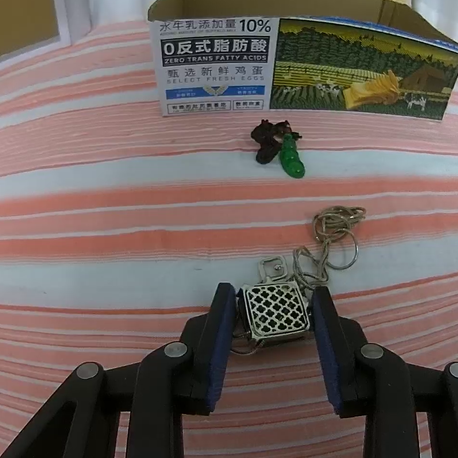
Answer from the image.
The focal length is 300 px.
the square metal lattice pendant vs the pink-and-white striped bedcover closest - the square metal lattice pendant
gripper opening for the square metal lattice pendant - 24 millimetres
